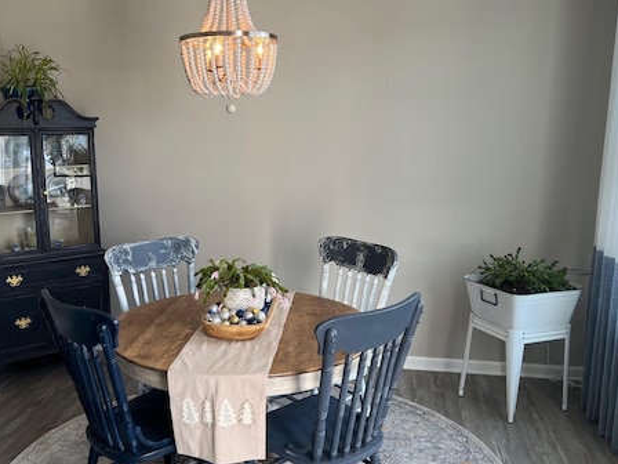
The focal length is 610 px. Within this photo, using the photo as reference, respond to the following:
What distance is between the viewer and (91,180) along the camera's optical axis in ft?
12.3

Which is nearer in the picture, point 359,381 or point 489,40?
point 359,381

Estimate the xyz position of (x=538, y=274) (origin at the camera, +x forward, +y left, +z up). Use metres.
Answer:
(3.32, -1.22, -0.23)

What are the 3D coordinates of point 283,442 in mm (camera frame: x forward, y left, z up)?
(2172, 93, -755)

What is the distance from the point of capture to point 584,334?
374cm

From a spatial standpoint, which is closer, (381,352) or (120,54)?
(381,352)

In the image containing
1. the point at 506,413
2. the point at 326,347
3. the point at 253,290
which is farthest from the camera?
the point at 506,413

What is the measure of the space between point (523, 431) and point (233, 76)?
2.27 m

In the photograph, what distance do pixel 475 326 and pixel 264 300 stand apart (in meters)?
1.55

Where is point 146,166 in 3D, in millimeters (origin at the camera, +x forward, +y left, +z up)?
(3971, 1070, 432)

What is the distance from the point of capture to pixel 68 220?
3.79 meters

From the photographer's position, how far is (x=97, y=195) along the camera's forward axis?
378cm

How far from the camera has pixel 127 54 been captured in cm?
387

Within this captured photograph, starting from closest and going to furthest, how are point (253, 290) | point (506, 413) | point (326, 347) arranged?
point (326, 347) < point (253, 290) < point (506, 413)

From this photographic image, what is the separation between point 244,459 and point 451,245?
7.08ft

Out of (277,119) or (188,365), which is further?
(277,119)

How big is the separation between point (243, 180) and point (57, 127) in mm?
1169

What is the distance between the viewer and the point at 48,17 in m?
3.89

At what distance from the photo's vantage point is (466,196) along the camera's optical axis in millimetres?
3739

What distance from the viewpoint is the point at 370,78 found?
370 cm

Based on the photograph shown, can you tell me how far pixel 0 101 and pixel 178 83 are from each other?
3.85 ft

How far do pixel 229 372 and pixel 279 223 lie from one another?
193 centimetres

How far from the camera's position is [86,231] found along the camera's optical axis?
3814 mm
